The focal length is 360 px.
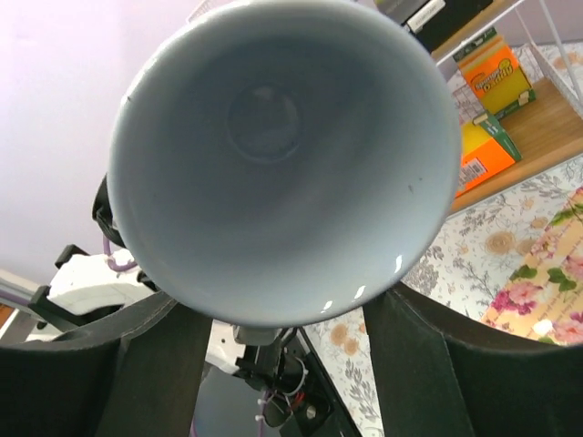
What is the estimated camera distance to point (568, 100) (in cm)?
53.5

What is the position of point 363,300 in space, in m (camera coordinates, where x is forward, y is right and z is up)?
(0.103, 0.020, -0.023)

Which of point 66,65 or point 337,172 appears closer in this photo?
point 337,172

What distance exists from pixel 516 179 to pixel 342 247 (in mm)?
538

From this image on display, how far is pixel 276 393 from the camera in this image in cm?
63.5

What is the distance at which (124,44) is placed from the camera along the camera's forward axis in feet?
2.059

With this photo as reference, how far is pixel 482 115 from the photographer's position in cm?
55.8

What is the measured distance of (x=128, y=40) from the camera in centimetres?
62.7

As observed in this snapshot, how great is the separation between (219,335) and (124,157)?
519mm

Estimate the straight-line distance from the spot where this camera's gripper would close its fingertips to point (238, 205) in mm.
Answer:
45

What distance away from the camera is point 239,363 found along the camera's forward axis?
545mm

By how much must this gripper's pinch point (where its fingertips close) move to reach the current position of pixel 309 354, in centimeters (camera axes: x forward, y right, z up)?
(50.8, 3.3, -22.4)

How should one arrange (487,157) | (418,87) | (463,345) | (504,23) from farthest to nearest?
(504,23)
(487,157)
(418,87)
(463,345)

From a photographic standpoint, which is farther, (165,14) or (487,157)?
(165,14)

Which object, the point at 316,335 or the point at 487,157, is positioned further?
the point at 316,335

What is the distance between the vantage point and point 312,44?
8.8cm

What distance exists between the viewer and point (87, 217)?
72.3 centimetres

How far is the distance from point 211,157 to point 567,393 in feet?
0.314

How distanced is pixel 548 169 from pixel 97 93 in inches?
29.80

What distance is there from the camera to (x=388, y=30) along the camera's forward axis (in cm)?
7.9

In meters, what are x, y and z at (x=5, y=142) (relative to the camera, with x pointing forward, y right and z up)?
(0.639, -0.517, 0.145)

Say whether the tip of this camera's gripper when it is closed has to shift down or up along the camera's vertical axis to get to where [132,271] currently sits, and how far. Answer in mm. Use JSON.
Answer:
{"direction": "down", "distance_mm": 34}

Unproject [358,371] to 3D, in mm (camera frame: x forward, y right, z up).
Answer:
(565, 106, -237)

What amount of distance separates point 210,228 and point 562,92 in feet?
2.169

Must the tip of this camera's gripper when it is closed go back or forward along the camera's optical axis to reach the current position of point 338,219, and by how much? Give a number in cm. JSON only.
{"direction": "back", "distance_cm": 3.4}

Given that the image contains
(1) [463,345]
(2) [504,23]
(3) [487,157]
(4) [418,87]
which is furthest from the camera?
(2) [504,23]

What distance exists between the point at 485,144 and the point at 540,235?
15.0 cm
